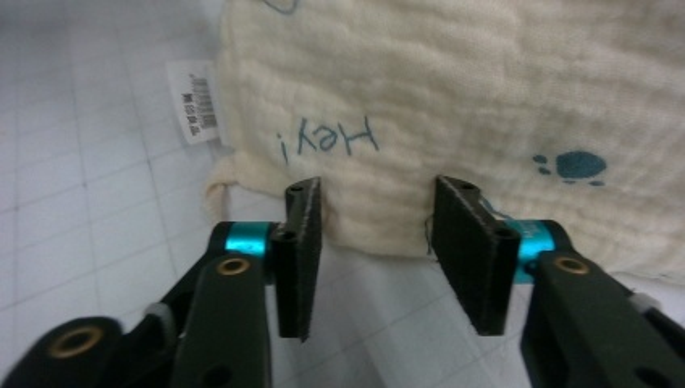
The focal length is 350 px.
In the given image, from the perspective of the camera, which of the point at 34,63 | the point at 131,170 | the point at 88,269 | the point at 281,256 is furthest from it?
the point at 34,63

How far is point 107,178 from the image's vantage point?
14.0 cm

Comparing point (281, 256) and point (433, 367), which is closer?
point (281, 256)

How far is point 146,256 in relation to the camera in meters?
0.121

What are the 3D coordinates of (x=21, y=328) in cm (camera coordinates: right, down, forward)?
(-10.0, 4.2, 10.9)

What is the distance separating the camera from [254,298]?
2.21 inches

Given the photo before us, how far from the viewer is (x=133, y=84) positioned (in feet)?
0.558

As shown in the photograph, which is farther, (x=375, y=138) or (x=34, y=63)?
(x=34, y=63)

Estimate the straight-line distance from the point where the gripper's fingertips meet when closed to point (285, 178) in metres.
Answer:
0.031

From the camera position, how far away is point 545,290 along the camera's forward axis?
60 millimetres

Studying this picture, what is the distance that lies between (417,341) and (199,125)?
0.124 m

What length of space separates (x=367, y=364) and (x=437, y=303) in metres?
0.029

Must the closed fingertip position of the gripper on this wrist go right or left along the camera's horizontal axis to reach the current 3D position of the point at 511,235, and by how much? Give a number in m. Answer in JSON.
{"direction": "right", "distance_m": 0.023}

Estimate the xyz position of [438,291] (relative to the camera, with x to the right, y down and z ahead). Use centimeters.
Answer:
(3.2, 3.2, 11.4)

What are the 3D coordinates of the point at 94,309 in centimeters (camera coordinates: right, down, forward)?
(-7.9, 3.7, 11.2)

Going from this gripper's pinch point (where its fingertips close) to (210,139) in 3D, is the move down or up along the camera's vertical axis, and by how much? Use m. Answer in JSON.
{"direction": "up", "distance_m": 0.032}

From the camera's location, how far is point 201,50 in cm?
18.4

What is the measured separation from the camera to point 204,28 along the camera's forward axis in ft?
0.638

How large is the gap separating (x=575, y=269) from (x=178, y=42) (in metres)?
0.204

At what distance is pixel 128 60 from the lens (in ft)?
0.592

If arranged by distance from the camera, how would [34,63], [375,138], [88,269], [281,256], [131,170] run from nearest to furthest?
[281,256] → [375,138] → [88,269] → [131,170] → [34,63]

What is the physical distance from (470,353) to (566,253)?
52 mm

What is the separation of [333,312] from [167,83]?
0.450 ft

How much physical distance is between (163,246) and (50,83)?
0.120 metres

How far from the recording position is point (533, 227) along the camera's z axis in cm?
7.3

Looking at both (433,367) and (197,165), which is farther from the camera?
(197,165)

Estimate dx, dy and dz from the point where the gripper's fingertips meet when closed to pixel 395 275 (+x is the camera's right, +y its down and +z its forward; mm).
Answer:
(9, 19, 5)
